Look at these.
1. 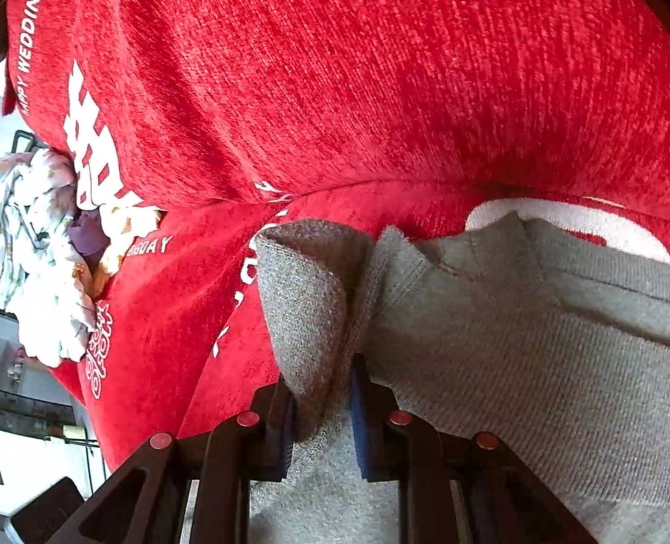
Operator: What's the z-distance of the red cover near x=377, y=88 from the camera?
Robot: 9.6 cm
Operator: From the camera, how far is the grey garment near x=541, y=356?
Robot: 8.9 cm
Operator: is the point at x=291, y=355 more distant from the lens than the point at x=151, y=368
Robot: no
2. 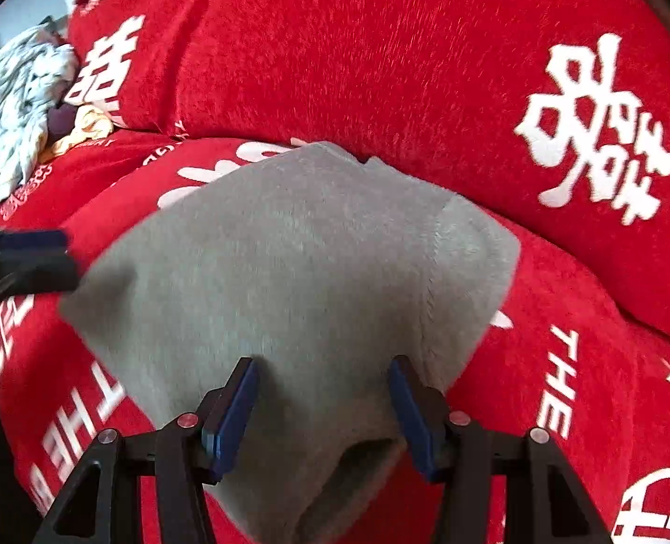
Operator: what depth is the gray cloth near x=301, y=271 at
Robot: 14.5 cm
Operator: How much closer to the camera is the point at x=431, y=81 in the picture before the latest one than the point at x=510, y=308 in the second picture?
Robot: 11.5 cm
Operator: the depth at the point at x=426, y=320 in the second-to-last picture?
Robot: 12.2 cm
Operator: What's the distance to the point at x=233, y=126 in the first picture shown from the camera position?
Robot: 16.1 cm
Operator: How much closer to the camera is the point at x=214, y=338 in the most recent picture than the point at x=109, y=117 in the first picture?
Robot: 8.2 cm
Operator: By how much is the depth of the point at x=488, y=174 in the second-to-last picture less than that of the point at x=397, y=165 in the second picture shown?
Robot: 17.7 cm
